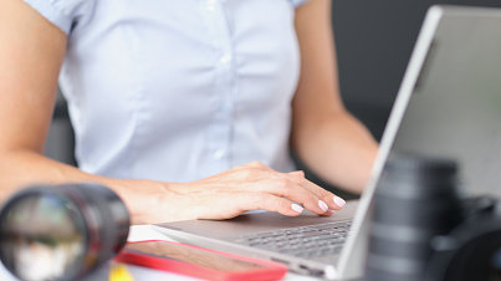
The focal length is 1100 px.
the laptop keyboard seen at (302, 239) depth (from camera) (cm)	85.3
